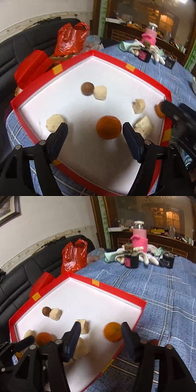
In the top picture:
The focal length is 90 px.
Straight-line distance, the spot at pixel 24,93 to the red-rimmed tray at 107,56? Give it in meters.
Answer: 0.23 m
Which one is closer to the lens, the red-rimmed tray at 107,56 or the spot at pixel 24,93, in this image?
Answer: The spot at pixel 24,93
For this image, determine the depth of the spot at pixel 157,75. Give it in meters.
Answer: 0.28 m
Could you estimate how far the spot at pixel 31,97 is from the camera? Give it in meters.
Answer: 0.15 m
The spot at pixel 81,98 or the spot at pixel 82,167: which one is nearer the camera?
Answer: The spot at pixel 82,167
Tell me the distance from the camera to the spot at pixel 115,125. Give it in meters.
Answer: 0.11 m
Please compute the straight-line distance between the spot at pixel 115,125 and the spot at pixel 68,102. Give it in meters.
Answer: 0.09 m
The spot at pixel 68,102 is how far from the camera? Give it in meters.
Answer: 0.16 m
